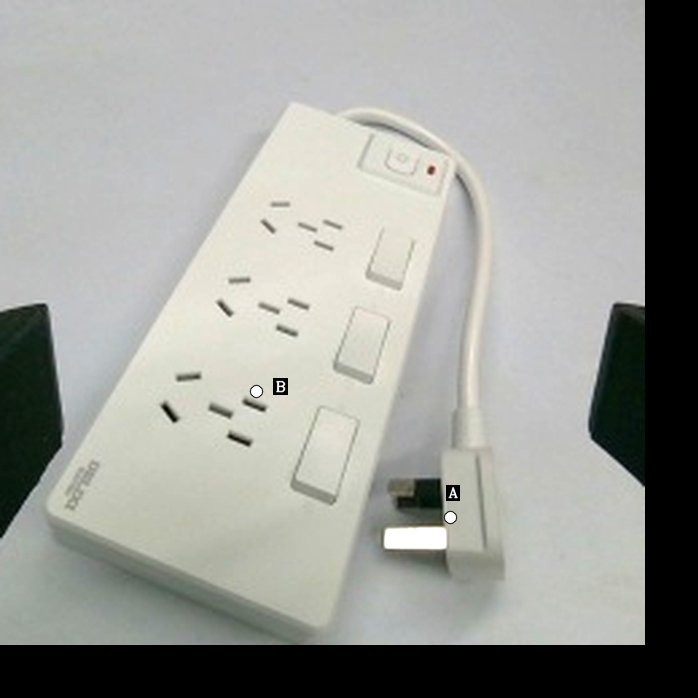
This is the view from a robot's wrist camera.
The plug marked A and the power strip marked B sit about 2.7 inches from each other.
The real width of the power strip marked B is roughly 3.3 inches.
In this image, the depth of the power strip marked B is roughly 7.4 inches.
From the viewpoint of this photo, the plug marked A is 6.6 inches away.
